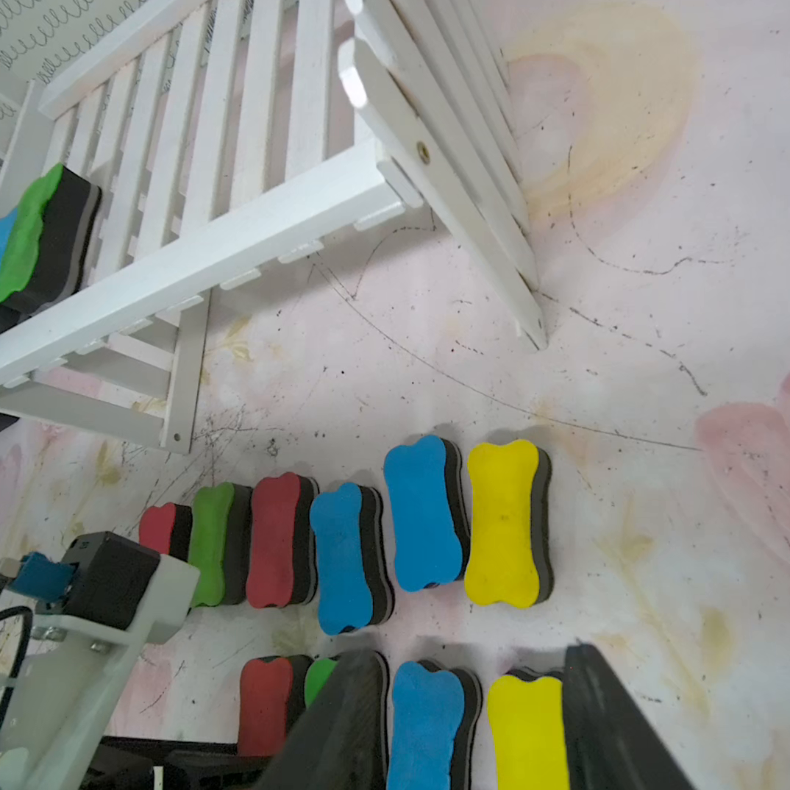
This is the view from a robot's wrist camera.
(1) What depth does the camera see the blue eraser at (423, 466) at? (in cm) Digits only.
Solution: 26.3
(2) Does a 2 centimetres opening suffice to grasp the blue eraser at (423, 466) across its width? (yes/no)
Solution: No
